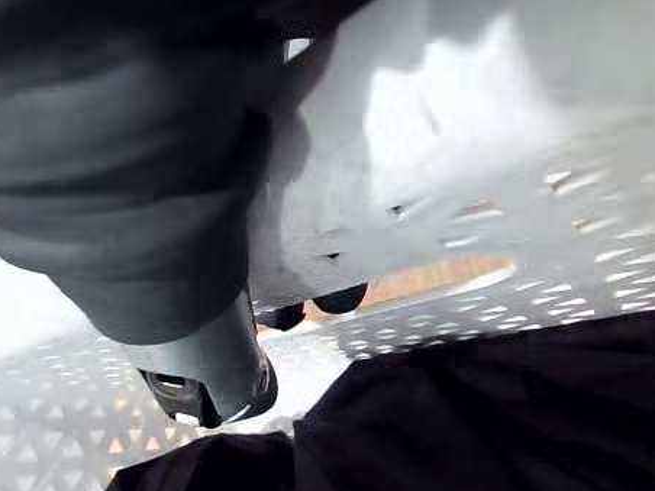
how far away is the point at (93, 478) from the camera in this shot
Round it.
Answer: Approx. 0.21m
how far away is the point at (21, 160) from the camera in this shot
Round it.
Answer: Approx. 0.05m
how far away is the point at (64, 333) from the camera in this shot
Round it.
Answer: Approx. 0.13m
